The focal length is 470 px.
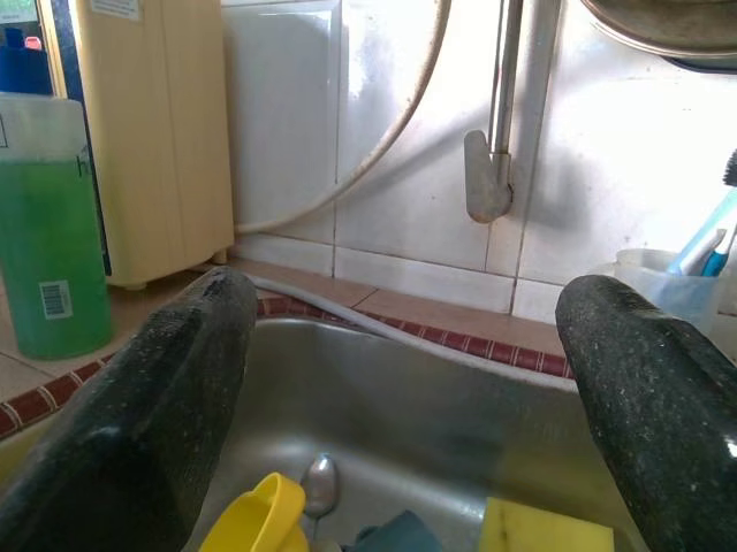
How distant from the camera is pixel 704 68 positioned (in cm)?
32.0

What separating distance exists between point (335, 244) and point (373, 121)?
0.131 meters

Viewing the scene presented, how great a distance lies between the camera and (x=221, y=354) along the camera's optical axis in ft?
0.256

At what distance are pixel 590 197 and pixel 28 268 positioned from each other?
1.341ft

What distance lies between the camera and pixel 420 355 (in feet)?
1.236

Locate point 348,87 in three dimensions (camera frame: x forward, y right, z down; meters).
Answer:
(0.442, -0.019, -0.172)

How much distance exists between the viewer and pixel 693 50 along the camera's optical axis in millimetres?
300

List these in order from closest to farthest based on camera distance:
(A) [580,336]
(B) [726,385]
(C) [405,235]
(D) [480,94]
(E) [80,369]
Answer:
(B) [726,385] → (A) [580,336] → (E) [80,369] → (D) [480,94] → (C) [405,235]

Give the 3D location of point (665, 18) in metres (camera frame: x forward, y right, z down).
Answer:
(0.289, 0.185, -0.156)

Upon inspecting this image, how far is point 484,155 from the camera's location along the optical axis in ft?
1.095

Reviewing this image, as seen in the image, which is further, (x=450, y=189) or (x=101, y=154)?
(x=450, y=189)

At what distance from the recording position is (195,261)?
45.7 centimetres

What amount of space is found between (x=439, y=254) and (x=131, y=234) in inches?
10.62

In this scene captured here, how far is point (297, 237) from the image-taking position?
20.02 inches

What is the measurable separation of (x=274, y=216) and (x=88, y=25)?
0.238m

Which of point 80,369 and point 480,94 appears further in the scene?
point 480,94

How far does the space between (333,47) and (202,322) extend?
427mm

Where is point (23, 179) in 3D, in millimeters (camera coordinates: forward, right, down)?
(277, -206, -53)

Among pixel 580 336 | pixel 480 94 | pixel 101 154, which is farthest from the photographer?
pixel 480 94

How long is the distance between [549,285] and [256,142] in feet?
1.086

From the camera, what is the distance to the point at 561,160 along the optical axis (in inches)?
14.91

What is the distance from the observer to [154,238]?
0.403 m

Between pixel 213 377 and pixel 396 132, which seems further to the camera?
pixel 396 132
